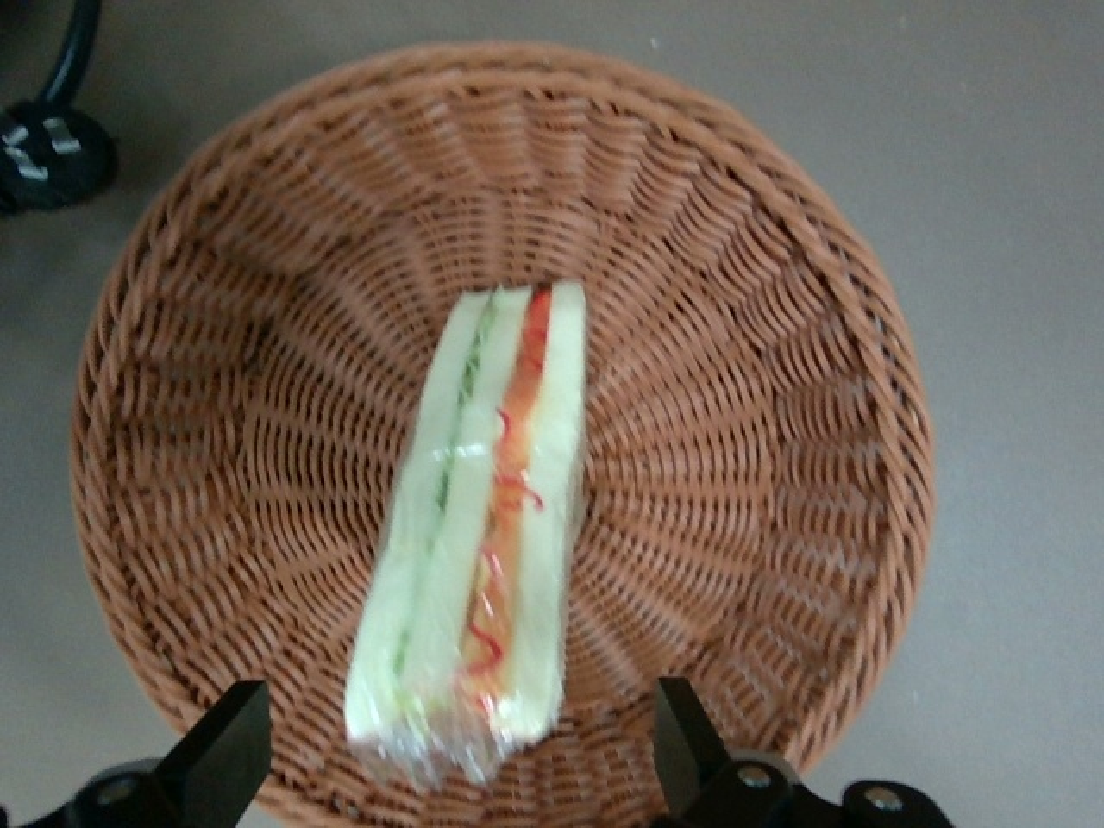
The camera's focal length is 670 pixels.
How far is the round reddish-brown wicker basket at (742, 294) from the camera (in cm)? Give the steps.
Physical size ≈ 28.7 cm
Opposite edges: (73, 435), (930, 435)
Size in the image = 930 - 73 = 857 px
Distance from the camera = focal length · physical size / size in the image = 670 · 28.7 / 857 = 22.4 cm
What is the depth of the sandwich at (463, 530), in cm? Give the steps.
Physical size ≈ 5.2 cm
Opposite edges: (387, 524), (573, 541)
Size in the image = √((573 - 387)² + (541 - 524)²) = 187 px
Distance from the camera = focal length · physical size / size in the image = 670 · 5.2 / 187 = 18.6 cm
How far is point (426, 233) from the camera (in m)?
0.254
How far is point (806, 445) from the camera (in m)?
0.245
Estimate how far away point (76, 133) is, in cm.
24.8
